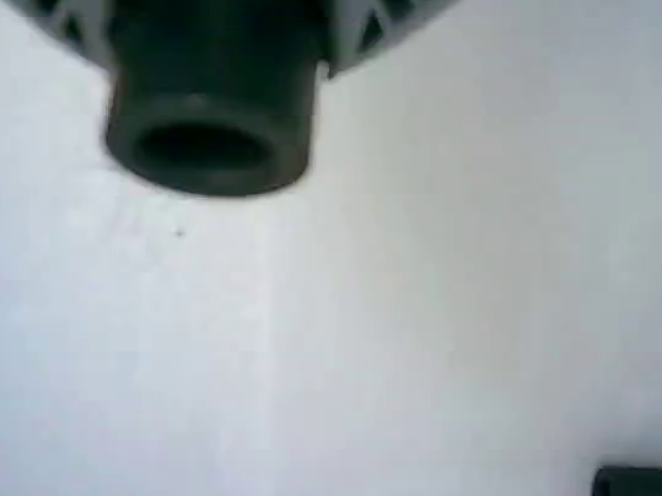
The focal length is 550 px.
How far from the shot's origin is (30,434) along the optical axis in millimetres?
268

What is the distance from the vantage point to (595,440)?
24.6 cm

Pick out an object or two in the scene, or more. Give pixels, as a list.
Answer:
- black sleeve (213, 112)

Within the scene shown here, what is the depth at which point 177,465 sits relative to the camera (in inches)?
10.13

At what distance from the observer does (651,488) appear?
0.227 meters

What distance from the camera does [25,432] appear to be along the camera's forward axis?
0.879 ft

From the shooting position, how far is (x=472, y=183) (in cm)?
29.0

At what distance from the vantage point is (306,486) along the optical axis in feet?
0.819
